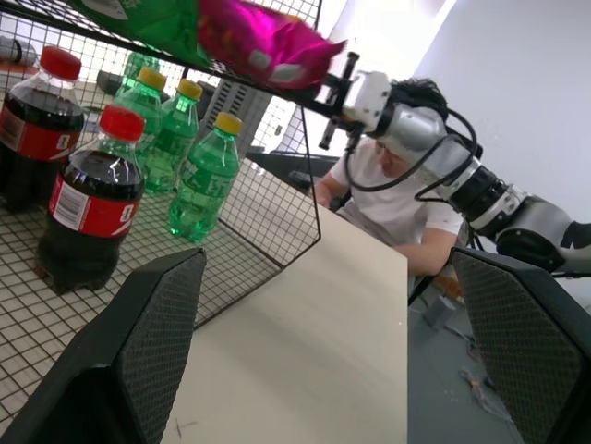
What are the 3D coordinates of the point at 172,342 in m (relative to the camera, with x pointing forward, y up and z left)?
(0.078, -0.025, 0.026)

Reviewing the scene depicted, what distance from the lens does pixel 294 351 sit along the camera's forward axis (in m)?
0.370

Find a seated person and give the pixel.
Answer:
[388, 199]

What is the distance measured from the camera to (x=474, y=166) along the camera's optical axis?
1.307 ft

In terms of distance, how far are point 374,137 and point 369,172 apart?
707mm

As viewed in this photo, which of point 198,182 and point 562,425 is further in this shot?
point 198,182

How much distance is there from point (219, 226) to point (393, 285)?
329 millimetres

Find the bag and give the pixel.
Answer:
(262, 41)

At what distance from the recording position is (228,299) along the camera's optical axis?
389mm

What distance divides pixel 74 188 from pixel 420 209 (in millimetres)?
969

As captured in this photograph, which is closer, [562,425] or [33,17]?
[562,425]

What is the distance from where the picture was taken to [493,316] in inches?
3.24

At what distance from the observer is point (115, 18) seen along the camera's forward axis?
0.184 metres

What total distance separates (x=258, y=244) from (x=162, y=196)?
148mm

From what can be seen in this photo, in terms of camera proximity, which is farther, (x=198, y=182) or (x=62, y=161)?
(x=198, y=182)

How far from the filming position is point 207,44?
0.228 meters

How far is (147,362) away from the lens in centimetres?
6.6

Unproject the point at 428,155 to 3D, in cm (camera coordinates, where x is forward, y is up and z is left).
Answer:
(39.4, 7.6, -14.7)

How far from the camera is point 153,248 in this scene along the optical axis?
40.1 cm
